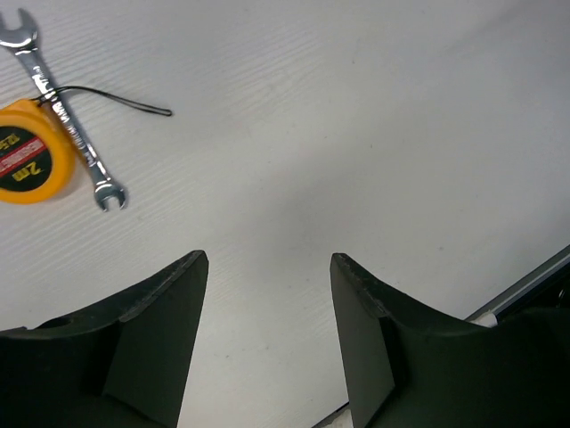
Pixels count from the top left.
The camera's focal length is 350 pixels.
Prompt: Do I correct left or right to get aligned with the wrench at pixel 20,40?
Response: With the gripper as reference, the wrench at pixel 20,40 sits to the left.

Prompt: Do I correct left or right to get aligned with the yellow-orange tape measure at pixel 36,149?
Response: With the gripper as reference, the yellow-orange tape measure at pixel 36,149 sits to the left.

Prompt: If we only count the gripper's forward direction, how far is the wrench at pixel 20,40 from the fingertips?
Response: The axial distance from the jaws to the wrench at pixel 20,40 is 13.5 centimeters.

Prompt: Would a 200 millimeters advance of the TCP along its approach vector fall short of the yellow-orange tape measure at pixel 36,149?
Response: no

